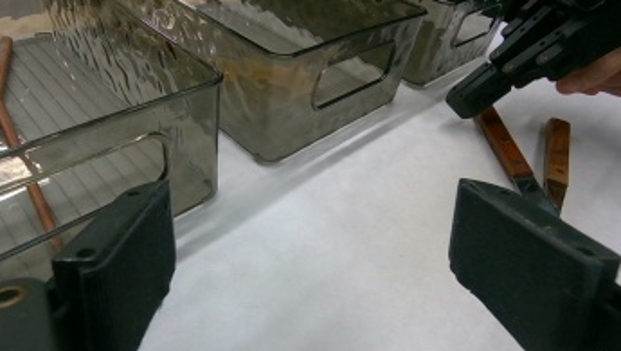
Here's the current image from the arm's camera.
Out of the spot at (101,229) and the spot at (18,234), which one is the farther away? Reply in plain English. Between the spot at (101,229) and the spot at (18,234), the more distant from the lens is the spot at (18,234).
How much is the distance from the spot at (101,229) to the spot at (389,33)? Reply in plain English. The 3D distance between the spot at (101,229) and the spot at (389,33) comes to 23.8 cm.
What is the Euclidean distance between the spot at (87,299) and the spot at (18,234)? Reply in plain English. The spot at (18,234) lies at a distance from the spot at (87,299) of about 16.0 cm.
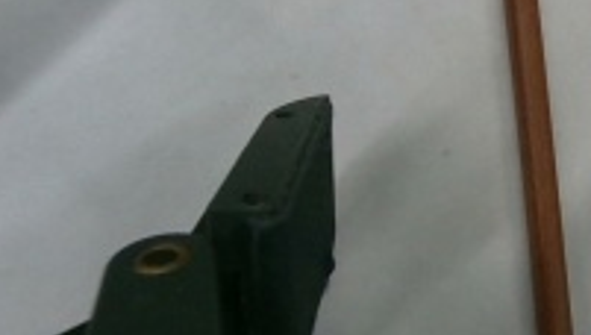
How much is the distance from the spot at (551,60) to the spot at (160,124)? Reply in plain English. The 3D distance between the spot at (551,60) and the spot at (160,124) comes to 8.1 cm.
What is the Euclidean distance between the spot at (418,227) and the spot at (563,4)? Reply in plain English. The spot at (563,4) lies at a distance from the spot at (418,227) of about 5.8 cm.
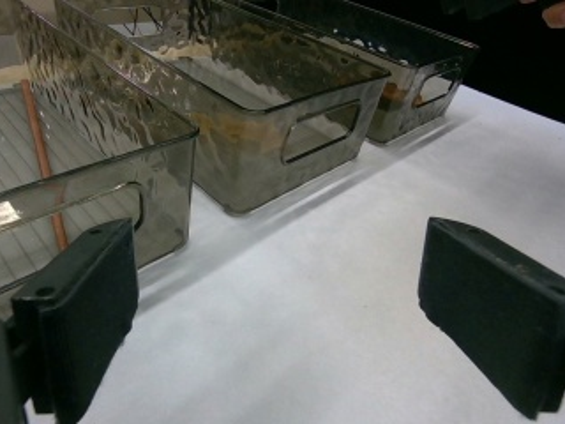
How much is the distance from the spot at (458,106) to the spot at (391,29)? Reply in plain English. The 3D distance between the spot at (458,106) and the spot at (391,29) comes to 12.6 cm.
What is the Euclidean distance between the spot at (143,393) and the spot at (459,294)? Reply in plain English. The spot at (459,294) lies at a distance from the spot at (143,393) of about 13.2 cm.
